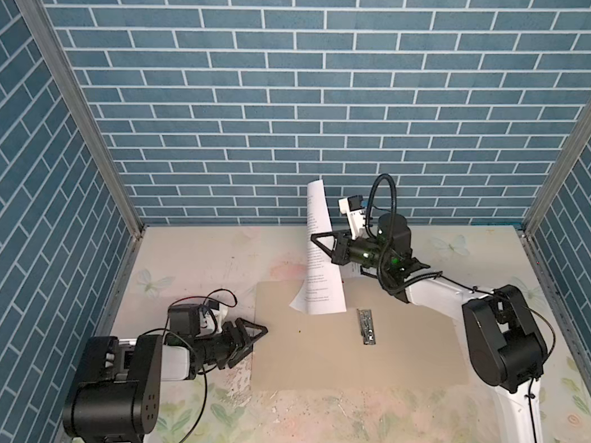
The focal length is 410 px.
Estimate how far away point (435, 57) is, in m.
0.90
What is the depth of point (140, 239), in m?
1.24
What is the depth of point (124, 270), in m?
1.20
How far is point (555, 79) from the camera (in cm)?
94.1
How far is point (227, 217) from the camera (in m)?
1.27
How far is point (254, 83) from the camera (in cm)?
94.3
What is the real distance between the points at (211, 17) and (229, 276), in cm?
60.5
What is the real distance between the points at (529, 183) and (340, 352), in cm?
72.6
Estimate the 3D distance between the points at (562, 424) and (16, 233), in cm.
116.2
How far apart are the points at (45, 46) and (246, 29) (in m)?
0.41
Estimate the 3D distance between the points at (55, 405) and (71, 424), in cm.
51.4
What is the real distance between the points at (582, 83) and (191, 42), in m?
0.88
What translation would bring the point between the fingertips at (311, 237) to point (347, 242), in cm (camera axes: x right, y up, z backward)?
7.4, -1.6, 8.3
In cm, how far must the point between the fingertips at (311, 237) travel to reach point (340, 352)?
27.4
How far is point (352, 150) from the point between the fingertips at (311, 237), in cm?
29.3
